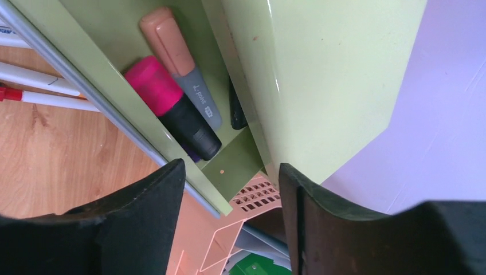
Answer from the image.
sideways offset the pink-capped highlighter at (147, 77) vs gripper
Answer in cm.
5.3 left
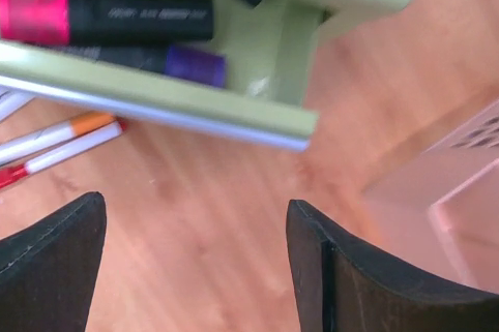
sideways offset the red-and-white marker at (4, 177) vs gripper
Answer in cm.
13.3 left
